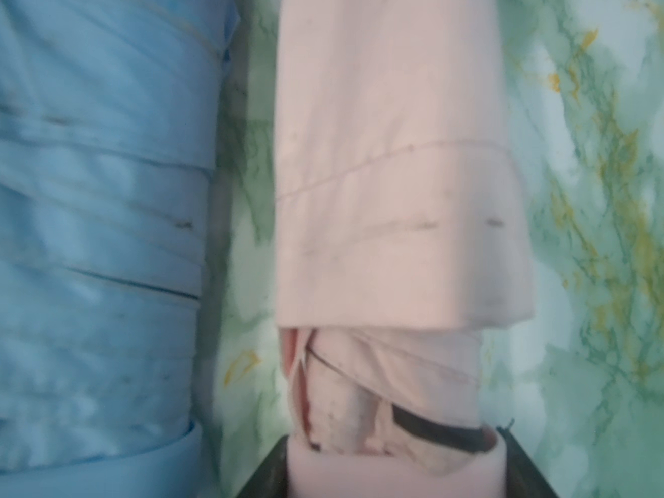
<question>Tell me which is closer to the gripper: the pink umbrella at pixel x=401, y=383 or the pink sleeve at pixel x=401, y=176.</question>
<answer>pink umbrella</answer>
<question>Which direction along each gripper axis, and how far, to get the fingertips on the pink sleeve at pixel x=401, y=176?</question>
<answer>right: 0.4 cm, then up: 7.2 cm, then forward: 0.5 cm</answer>
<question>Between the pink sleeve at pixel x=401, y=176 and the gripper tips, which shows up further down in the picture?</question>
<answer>the gripper tips</answer>
